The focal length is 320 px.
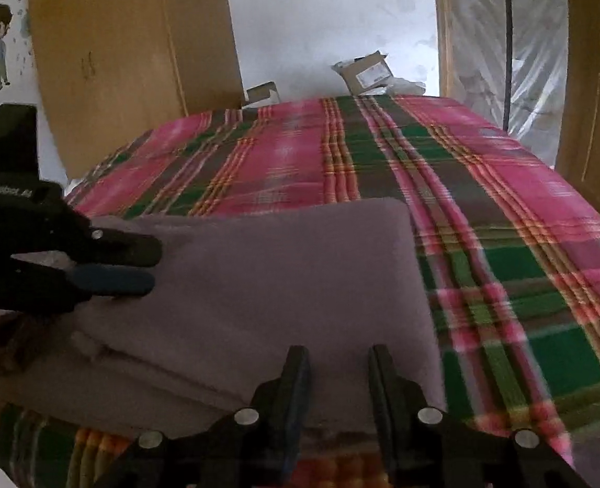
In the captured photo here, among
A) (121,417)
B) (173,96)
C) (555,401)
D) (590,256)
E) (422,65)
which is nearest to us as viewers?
(555,401)

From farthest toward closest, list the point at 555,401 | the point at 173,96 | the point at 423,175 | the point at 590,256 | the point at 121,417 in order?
1. the point at 173,96
2. the point at 423,175
3. the point at 590,256
4. the point at 121,417
5. the point at 555,401

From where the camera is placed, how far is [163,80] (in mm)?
952

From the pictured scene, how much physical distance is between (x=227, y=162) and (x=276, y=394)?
356 mm

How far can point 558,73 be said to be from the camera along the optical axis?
3.883 feet

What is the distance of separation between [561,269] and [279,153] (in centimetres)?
32.8

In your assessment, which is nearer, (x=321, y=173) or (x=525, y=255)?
(x=525, y=255)

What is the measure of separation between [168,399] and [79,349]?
0.077 metres

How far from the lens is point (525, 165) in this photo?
275 millimetres

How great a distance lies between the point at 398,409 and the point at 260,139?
17.34 inches

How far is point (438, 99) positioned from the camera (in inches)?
22.11

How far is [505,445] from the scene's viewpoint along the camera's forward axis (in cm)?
5.6

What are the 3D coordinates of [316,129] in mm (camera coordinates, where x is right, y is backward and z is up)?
(21, -456, 169)

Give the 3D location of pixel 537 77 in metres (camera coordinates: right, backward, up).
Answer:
(1.275, -1.255, 0.983)

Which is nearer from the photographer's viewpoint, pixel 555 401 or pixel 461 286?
pixel 555 401

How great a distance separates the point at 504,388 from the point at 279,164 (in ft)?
1.027

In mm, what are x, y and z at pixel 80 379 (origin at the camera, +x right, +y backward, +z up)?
(-128, -139, -71)

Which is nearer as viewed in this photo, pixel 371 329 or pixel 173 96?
pixel 371 329

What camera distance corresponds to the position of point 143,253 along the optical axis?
16.1 cm

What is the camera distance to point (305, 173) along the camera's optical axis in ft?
1.057

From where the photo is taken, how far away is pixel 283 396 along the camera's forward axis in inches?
3.46

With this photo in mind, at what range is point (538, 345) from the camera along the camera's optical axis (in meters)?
0.117

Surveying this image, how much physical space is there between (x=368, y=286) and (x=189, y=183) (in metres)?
0.294
